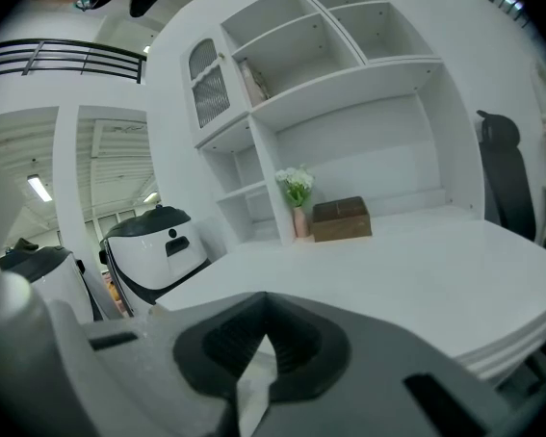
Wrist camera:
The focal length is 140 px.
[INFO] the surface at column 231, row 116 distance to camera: 45.6 centimeters
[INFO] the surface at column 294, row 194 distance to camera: 54.5 centimeters
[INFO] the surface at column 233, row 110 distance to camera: 44.7 centimeters
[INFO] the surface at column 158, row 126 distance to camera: 101.8 centimeters
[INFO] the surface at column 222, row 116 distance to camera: 46.9 centimeters
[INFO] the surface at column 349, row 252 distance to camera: 36.3 centimeters
